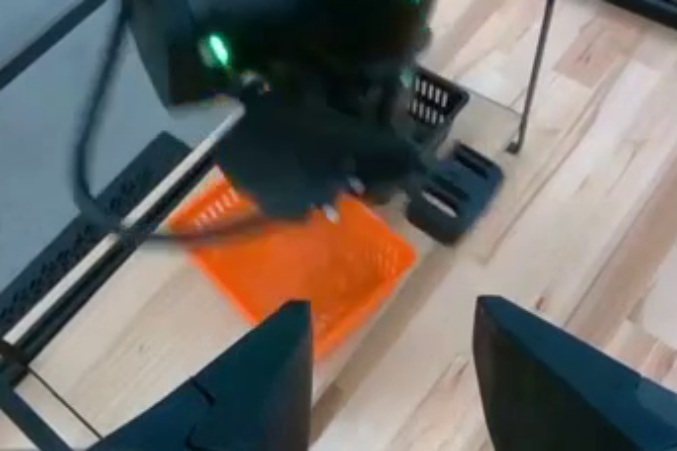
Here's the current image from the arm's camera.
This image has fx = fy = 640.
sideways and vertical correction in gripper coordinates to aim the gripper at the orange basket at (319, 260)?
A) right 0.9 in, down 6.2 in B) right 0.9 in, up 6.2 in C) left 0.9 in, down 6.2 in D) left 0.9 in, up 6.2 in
C
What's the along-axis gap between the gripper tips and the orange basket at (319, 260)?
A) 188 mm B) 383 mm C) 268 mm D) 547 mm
B
